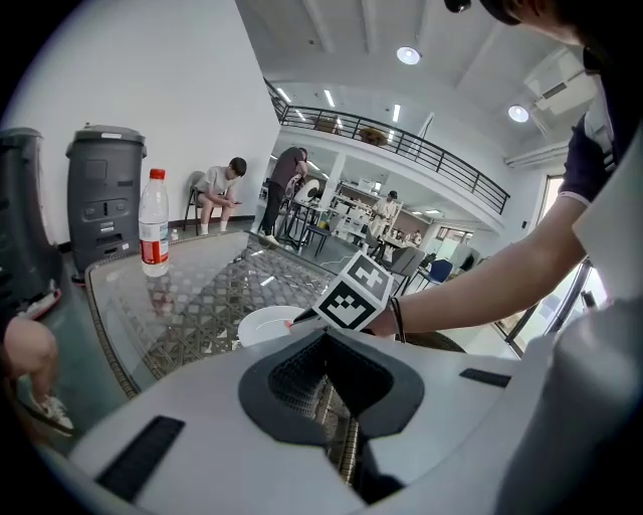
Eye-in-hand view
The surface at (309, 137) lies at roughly 3.72 metres from the camera.
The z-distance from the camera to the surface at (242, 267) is 0.42 metres.
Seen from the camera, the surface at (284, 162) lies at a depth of 1.84 metres.
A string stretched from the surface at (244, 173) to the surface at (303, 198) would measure 0.82 metres.
